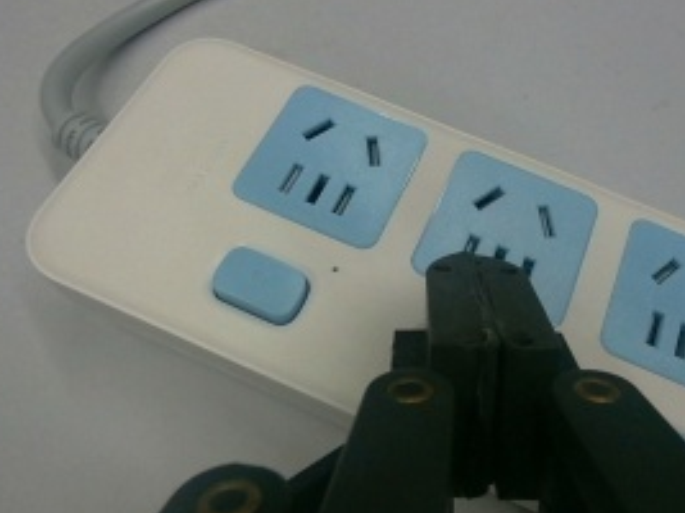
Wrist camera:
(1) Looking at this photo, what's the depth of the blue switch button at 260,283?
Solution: Approximately 114 millimetres.
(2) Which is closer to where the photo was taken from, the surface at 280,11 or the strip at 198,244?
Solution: The strip at 198,244.
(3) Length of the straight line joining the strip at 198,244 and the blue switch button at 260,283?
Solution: Approximately 16 millimetres.
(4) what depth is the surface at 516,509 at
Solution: Approximately 121 millimetres.
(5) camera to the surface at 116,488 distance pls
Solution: Approximately 128 millimetres.
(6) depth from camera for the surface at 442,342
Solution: Approximately 74 millimetres.
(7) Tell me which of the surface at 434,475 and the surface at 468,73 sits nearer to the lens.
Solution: The surface at 434,475.
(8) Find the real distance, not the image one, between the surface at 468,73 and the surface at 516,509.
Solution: Approximately 129 millimetres.
